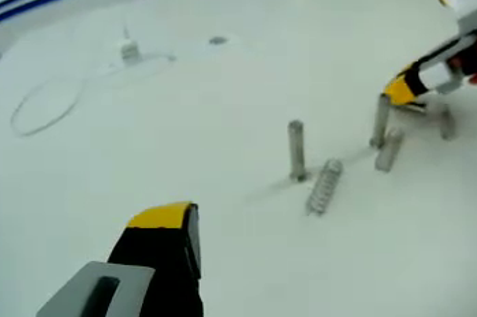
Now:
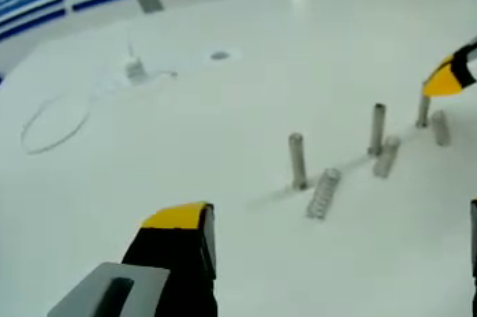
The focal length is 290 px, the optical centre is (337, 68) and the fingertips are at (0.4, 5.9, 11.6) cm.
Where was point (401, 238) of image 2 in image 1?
[404, 235]
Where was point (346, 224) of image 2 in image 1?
[347, 219]
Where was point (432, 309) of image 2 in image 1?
[434, 304]
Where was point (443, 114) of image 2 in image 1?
[447, 107]
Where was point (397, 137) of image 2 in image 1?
[400, 129]
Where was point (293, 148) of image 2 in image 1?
[292, 136]
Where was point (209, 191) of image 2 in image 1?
[203, 185]
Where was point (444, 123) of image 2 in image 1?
[449, 117]
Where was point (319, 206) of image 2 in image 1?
[320, 201]
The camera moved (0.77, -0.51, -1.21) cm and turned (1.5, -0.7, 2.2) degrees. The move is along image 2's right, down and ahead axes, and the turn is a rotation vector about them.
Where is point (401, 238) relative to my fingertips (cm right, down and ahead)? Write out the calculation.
Same point in image 1: (404, 235)
Lens distortion: too large to triangulate
Depth by eye ≈ 19.8 cm
Right of the camera ≈ 5.0 cm
Down from the camera ≈ 13.5 cm
Offset = (right, down, depth) − fingertips = (5.0, 13.5, 19.8) − (0.4, 5.9, 11.6) = (4.6, 7.6, 8.2) cm
Between the fingers? no
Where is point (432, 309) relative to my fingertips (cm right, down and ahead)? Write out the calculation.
Same point in image 1: (434, 304)
Lens distortion: too large to triangulate
Depth by eye ≈ 13.8 cm
Right of the camera ≈ 6.4 cm
Down from the camera ≈ 16.4 cm
Offset = (right, down, depth) − fingertips = (6.4, 16.4, 13.8) − (0.4, 5.9, 11.6) = (6.0, 10.5, 2.2) cm
Between the fingers? no
